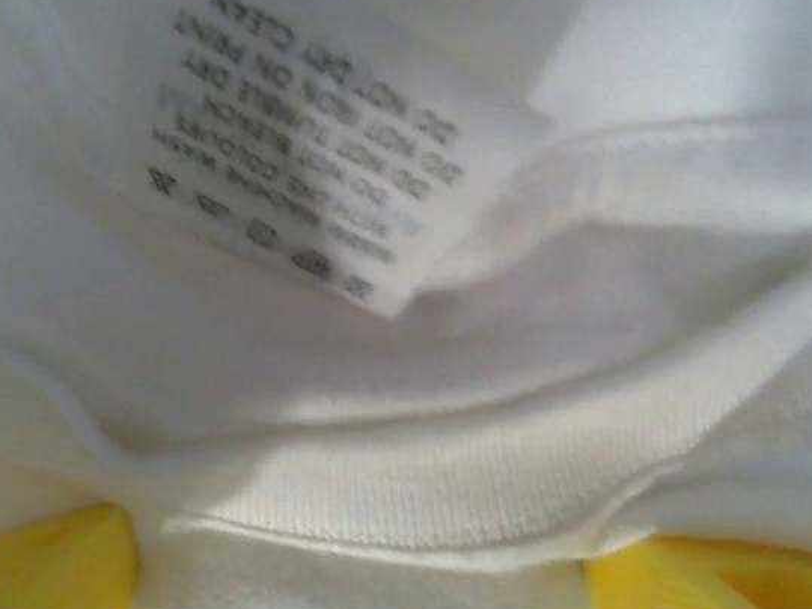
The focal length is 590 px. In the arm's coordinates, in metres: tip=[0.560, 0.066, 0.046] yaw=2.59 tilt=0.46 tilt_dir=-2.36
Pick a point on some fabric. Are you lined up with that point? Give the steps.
Fabric: pixel (338, 478)
Where the gripper would land: (360, 536)
Offset right in the picture ≈ -0.003 m
Offset up in the picture ≈ 0.011 m
Picture right, in the arm's axes = (cos(yaw), sin(yaw)) = (cos(2.59), sin(2.59)) = (-0.852, 0.524)
Picture up, in the arm's axes = (-sin(yaw), cos(yaw)) = (-0.524, -0.852)
Move = offset right × picture right + offset up × picture up = -0.003 × (-0.852, 0.524) + 0.011 × (-0.524, -0.852) = (-0.003, -0.011) m
New position = tip + move = (0.560, 0.066) + (-0.003, -0.011) = (0.557, 0.055) m
Length of the move = √((-0.003)² + (-0.011)²) = 0.011 m
Lined up (within 0.02 m)? 0.011 < 0.02, so yes
